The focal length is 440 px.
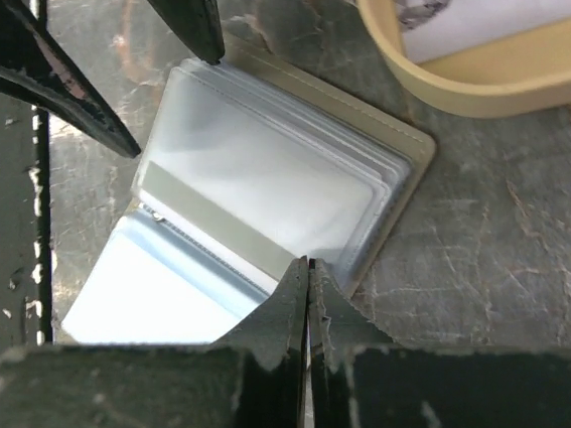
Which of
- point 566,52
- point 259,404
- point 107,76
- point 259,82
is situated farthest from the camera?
point 107,76

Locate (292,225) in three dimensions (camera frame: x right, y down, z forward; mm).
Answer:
(3, 4, 155)

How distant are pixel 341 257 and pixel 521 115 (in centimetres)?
7.7

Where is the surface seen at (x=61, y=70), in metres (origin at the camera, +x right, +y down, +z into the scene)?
(-0.055, -0.035, 0.110)

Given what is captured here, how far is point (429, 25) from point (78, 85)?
112mm

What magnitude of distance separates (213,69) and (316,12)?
0.05m

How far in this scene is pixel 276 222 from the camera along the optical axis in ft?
0.52

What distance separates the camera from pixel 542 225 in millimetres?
140

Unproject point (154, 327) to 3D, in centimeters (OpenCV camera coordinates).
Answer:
(-5.3, 4.6, 18.0)

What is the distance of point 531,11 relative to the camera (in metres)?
0.14

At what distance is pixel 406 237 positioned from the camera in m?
0.16

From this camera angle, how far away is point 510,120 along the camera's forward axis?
0.470ft

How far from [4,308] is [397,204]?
204mm

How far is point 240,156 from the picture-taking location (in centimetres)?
16.2

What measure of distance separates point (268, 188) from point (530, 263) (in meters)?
0.09

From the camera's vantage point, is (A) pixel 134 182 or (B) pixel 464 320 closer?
(B) pixel 464 320

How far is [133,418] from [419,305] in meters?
0.14

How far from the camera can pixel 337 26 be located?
0.542ft

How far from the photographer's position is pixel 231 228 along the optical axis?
6.51 inches

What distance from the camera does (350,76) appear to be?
0.16 meters

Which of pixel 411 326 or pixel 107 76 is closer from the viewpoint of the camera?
pixel 411 326

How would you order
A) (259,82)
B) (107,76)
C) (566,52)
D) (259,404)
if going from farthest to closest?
(107,76)
(259,82)
(566,52)
(259,404)

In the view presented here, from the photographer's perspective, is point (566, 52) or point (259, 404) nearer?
point (259, 404)
